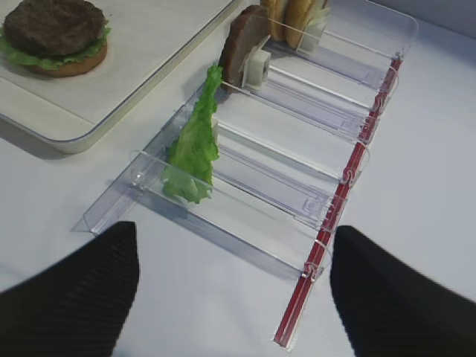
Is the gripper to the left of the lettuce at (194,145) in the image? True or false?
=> False.
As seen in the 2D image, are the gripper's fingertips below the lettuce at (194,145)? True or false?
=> True.
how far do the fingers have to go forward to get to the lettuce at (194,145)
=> 15.8 cm.
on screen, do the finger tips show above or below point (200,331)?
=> Above.
